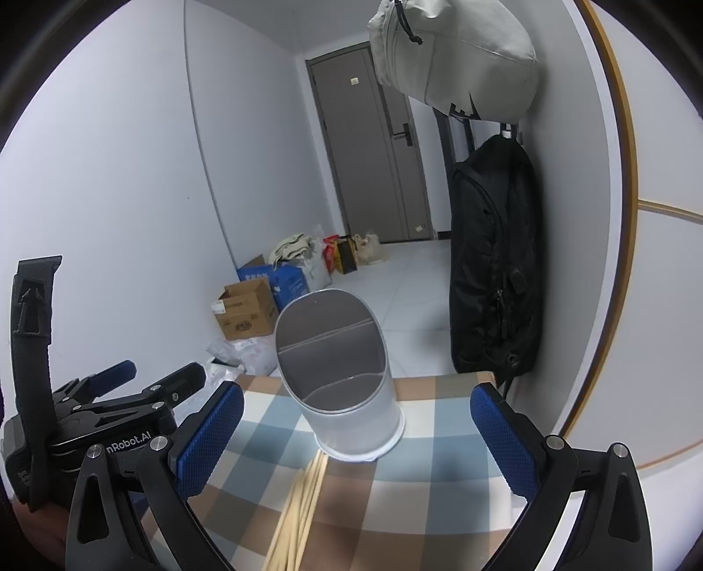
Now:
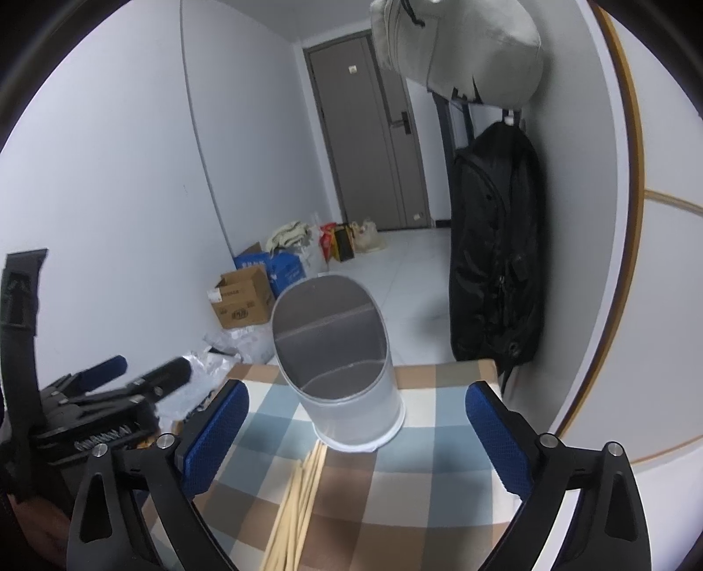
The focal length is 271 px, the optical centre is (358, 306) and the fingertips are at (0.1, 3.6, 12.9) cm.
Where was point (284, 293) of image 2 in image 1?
[287, 307]
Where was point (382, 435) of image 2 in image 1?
[382, 445]
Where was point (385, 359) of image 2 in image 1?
[384, 371]
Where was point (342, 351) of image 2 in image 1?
[343, 363]
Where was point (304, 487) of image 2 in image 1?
[305, 496]
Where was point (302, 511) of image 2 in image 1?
[303, 519]
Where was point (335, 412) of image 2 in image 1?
[336, 422]
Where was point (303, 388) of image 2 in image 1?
[305, 399]
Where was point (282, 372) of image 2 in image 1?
[285, 383]
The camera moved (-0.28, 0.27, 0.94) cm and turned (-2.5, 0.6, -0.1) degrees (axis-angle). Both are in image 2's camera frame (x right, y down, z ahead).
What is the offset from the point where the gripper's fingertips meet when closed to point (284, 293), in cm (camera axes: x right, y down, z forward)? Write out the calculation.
Same point in image 1: (287, 307)
Lens distortion: small
Corrected for the turn = (287, 307) rotated by (2.5, -0.6, 0.1) degrees = (284, 295)
Parallax in y = 295 − 293 = 2 px, too small to triangulate
Depth ≈ 27.7 cm
Right of the camera ≈ -7.9 cm
Down from the camera ≈ -1.3 cm
From the fingertips = (right, down, depth) − fingertips = (-7.9, -1.3, 27.7) − (0.1, 3.6, 12.9) = (-8.0, -4.9, 14.8) cm
Between the fingers? no
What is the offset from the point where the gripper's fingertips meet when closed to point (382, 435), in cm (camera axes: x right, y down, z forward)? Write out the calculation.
Same point in image 1: (382, 445)
Lens distortion: too large to triangulate
Depth ≈ 27.5 cm
Right of the camera ≈ 2.6 cm
Down from the camera ≈ 14.4 cm
From the fingertips = (right, down, depth) − fingertips = (2.6, 14.4, 27.5) − (0.1, 3.6, 12.9) = (2.5, 10.8, 14.6) cm
Between the fingers? no
